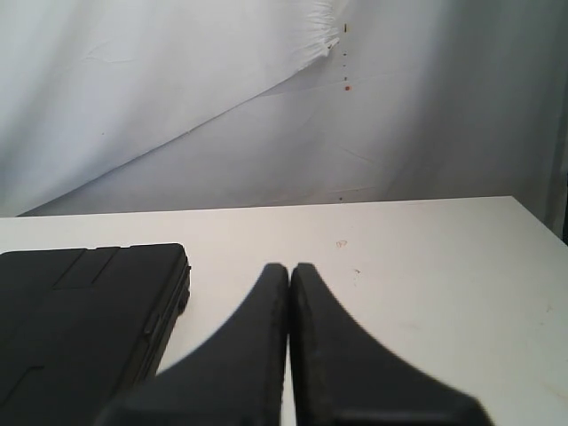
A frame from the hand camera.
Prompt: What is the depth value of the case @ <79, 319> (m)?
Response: 0.376 m

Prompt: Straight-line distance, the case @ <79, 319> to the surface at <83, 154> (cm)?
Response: 60.9 cm

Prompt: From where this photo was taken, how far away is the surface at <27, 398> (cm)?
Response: 30.1 cm

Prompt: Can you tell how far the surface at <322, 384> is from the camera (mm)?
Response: 61 mm

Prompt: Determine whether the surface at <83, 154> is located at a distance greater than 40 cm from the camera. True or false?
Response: true

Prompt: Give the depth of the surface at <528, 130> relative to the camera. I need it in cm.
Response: 90.9 cm

